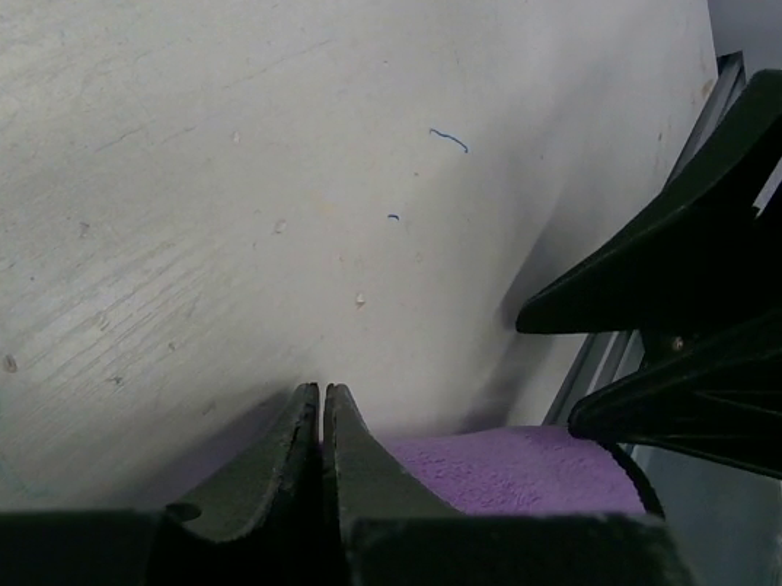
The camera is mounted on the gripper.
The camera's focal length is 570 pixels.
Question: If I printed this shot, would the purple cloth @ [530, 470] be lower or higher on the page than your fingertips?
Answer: lower

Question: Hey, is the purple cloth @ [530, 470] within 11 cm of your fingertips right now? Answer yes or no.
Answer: yes

